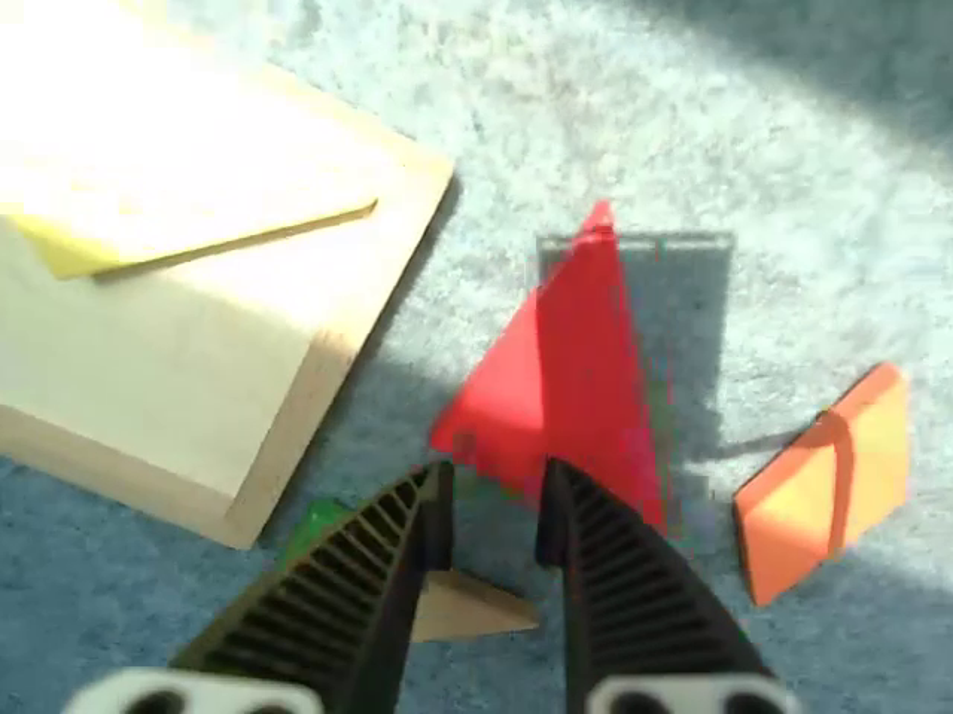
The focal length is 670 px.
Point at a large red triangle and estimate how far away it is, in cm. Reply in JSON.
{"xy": [557, 387], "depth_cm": 14.4}
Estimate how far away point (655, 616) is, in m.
0.089
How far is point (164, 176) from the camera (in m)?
0.126
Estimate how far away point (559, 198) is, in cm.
12.7
